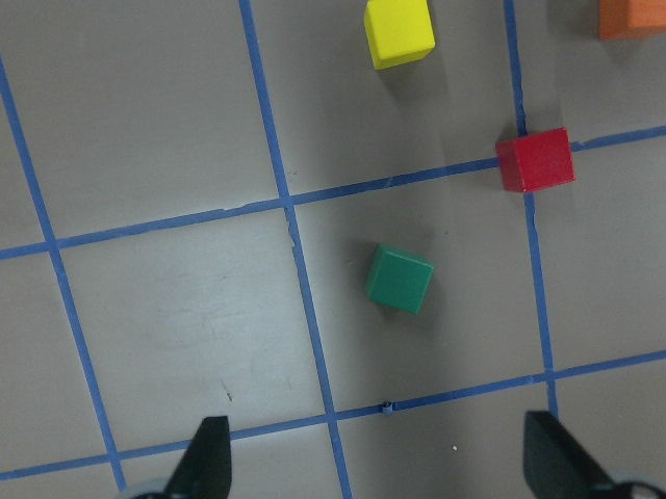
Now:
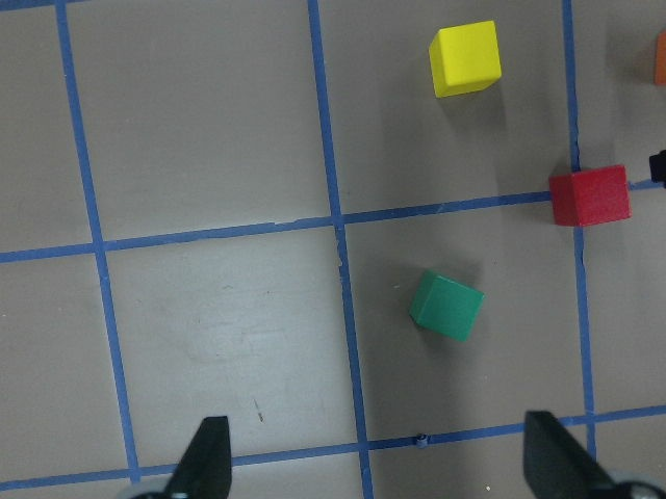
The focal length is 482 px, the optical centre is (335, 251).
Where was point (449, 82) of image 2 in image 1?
[382, 56]
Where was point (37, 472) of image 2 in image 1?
[21, 463]
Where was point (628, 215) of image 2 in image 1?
[572, 178]
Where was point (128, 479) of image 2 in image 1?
[108, 464]
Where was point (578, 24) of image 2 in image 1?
out of view
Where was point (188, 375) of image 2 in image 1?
[155, 363]
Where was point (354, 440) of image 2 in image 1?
[322, 412]
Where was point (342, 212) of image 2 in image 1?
[291, 193]
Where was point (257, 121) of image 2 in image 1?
[196, 107]
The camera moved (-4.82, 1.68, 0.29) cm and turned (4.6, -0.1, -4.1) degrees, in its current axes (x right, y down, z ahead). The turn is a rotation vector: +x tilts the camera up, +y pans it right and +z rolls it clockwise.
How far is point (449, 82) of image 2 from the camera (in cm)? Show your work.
In image 1: (382, 56)
Lens distortion: small
With the camera's turn undone = (382, 56) rotated by (-4.6, 0.1, 4.1) degrees = (394, 103)
Parallax in x = 394 - 449 = -55 px
Pixels from centre = 394 - 335 = 59 px
Depth = (focal length × move right - pixels from centre × move ahead) / parallax = (482 × (-4.82) - 59 × 0.29) / (-55) = (-2323.24 - 17.11) / (-55) = -2340.35 / (-55) = 42.6 cm
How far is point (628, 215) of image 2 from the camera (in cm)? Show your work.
In image 1: (572, 178)
Lens distortion: small
With the camera's turn undone = (572, 178) rotated by (-4.6, 0.1, 4.1) degrees = (574, 234)
Parallax in x = 574 - 628 = -54 px
Pixels from centre = 574 - 335 = 239 px
Depth = (focal length × move right - pixels from centre × move ahead) / parallax = (482 × (-4.82) - 239 × 0.29) / (-54) = (-2323.24 - 69.31) / (-54) = -2392.55 / (-54) = 44.3 cm
